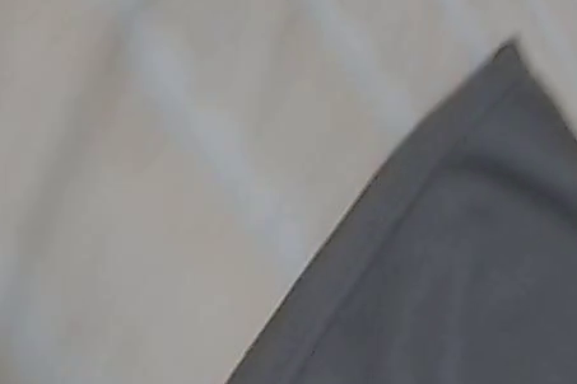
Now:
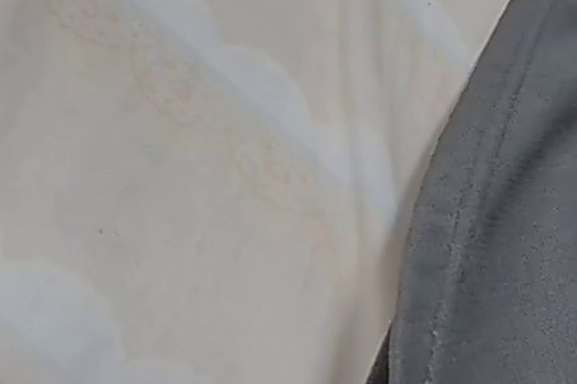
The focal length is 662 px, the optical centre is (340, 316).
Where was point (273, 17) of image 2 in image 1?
out of view
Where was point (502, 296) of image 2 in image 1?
out of view
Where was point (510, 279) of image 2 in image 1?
out of view
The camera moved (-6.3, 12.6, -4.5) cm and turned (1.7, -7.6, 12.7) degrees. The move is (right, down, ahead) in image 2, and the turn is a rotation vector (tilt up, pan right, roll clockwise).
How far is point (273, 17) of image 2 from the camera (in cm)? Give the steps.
Same point in image 1: out of view, so can't triangulate
Depth ≈ 16.2 cm
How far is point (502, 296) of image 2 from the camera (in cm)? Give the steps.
Same point in image 1: out of view, so can't triangulate
Depth ≈ 15.9 cm
